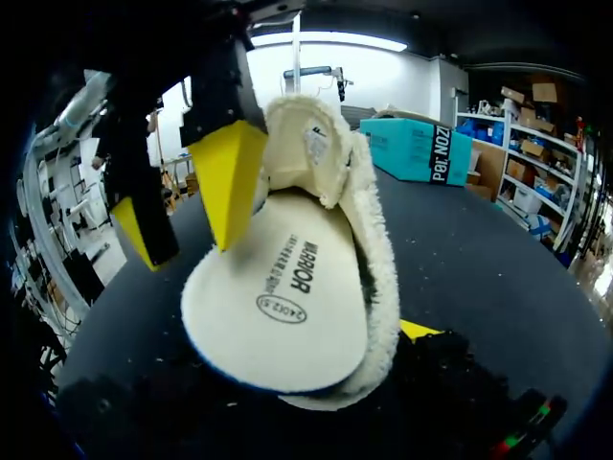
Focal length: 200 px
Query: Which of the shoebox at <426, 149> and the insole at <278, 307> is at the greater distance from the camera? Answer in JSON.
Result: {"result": "shoebox"}
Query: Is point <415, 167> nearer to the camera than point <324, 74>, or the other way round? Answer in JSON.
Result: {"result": "point <415, 167>"}
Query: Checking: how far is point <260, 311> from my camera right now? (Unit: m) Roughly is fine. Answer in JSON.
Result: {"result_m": 0.06}
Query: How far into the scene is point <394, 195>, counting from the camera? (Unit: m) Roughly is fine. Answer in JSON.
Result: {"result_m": 0.33}
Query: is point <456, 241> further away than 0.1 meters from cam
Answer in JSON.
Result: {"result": true}
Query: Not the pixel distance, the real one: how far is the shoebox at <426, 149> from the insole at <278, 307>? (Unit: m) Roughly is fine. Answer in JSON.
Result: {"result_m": 0.47}
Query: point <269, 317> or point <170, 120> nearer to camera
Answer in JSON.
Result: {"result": "point <269, 317>"}
